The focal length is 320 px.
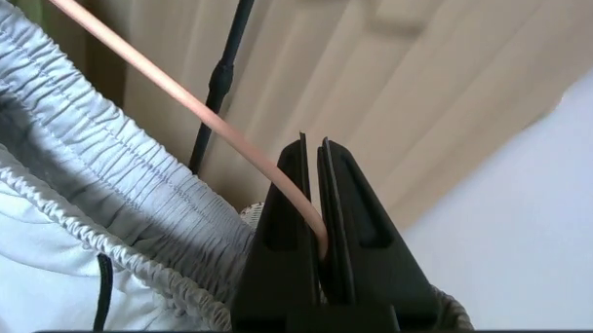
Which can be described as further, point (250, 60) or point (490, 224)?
point (490, 224)

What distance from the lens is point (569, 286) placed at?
0.866 meters

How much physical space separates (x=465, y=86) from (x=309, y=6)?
1.448 ft

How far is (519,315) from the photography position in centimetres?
97.1

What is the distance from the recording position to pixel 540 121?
0.845 metres

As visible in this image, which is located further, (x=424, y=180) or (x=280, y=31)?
(x=424, y=180)

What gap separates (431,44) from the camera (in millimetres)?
713

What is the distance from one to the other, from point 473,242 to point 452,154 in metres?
0.309

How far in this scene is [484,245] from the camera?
100.7 cm

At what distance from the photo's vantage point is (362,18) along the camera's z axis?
0.673 meters

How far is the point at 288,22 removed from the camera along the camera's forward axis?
65.1 cm

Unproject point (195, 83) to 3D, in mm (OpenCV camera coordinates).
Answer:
(-235, -194, 730)

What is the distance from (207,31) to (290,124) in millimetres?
316

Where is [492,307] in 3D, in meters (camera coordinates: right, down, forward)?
(0.627, 0.453, 1.023)

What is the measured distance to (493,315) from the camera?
3.363 feet

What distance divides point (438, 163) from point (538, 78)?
1.103 ft

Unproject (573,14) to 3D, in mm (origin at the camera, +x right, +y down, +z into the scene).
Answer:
(580, -320, 666)

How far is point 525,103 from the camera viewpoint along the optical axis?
834 mm

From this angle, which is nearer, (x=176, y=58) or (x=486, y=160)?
(x=176, y=58)

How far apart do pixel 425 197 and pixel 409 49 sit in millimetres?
596

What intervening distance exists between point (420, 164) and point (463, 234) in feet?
0.945
